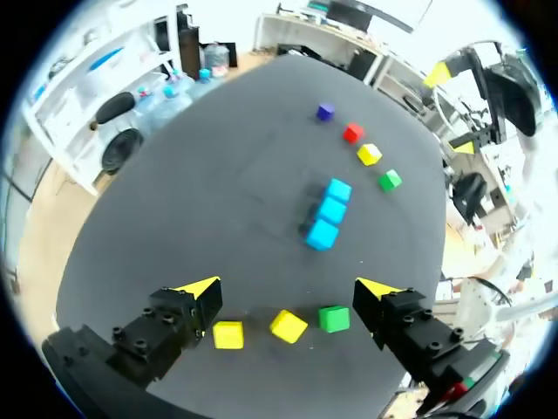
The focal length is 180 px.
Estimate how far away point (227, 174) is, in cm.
27.8
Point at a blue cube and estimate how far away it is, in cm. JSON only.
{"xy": [323, 235], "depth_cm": 23.8}
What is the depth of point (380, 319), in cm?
7.0
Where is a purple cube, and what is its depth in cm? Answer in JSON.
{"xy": [326, 109], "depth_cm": 34.7}
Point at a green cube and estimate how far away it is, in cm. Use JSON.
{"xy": [334, 318], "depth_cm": 19.9}
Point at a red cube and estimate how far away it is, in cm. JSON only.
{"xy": [353, 134], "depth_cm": 34.0}
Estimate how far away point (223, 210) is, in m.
0.256
